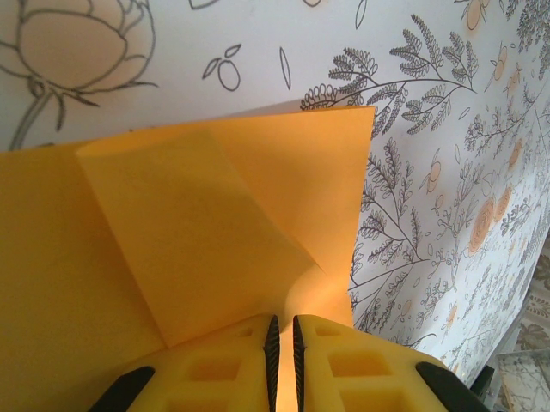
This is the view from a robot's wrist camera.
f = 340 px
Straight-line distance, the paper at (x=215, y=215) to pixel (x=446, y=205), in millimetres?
133mm
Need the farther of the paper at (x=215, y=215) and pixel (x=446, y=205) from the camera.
pixel (x=446, y=205)
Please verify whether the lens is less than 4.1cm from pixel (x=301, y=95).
no
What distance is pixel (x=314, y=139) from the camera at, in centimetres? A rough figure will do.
8cm
